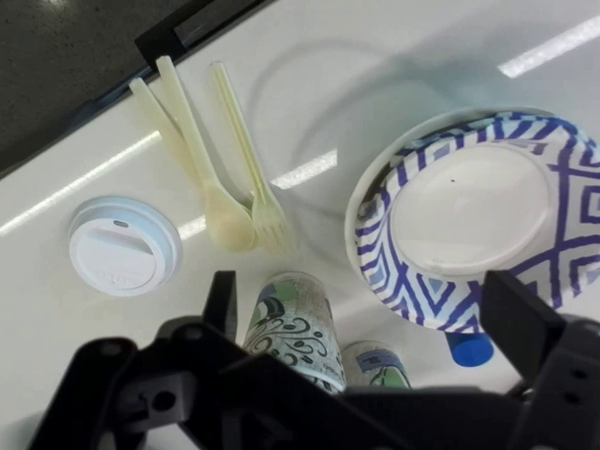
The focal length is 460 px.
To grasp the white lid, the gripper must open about eighty-seven millimetres.
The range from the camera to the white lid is three hundred fifty-eight millimetres.
